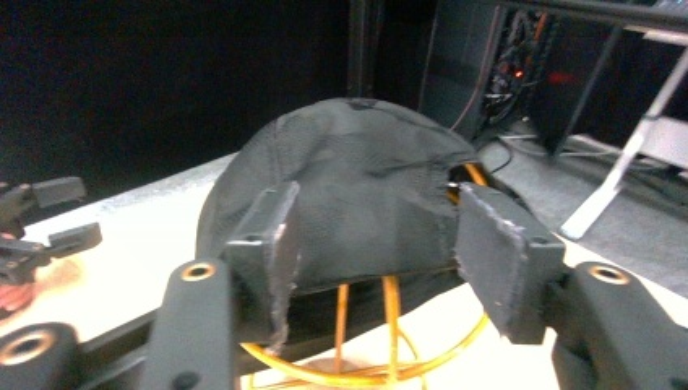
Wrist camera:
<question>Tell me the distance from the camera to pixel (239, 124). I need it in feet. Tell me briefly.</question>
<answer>4.4 ft from the camera.</answer>
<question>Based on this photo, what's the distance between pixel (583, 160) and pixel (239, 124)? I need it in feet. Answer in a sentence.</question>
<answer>I get 5.1 ft.</answer>
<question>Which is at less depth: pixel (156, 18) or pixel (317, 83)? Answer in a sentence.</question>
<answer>The closer one is pixel (156, 18).</answer>
